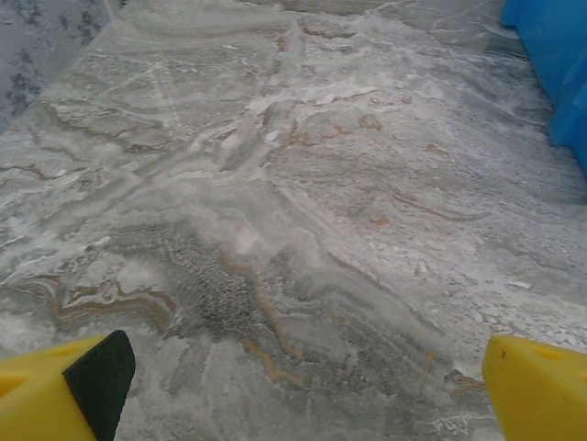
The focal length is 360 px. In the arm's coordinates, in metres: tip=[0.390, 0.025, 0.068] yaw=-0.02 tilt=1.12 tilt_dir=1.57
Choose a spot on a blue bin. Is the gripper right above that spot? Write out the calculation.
Blue bin: at (551, 27)
Going straight down, the gripper lands at: (307, 401)
Offset right in the picture ~ 0.158 m
Offset up in the picture ~ 0.208 m
Picture right, in the arm's axes = (cos(yaw), sin(yaw)) = (cos(-0.02), sin(-0.02)) = (1.000, -0.020)
Picture up, in the arm's axes = (-sin(yaw), cos(yaw)) = (0.020, 1.000)
Move = offset right * picture right + offset up * picture up = 0.158 * (1.000, -0.020) + 0.208 * (0.020, 1.000) = (0.162, 0.205) m
Goal = tip + move = (0.390, 0.025) + (0.162, 0.205) = (0.552, 0.230) m
Length of the move = sqrt(0.162**2 + 0.205**2) = 0.261 m
Lined up (within 0.02 m)? 0.261 >= 0.02, so no
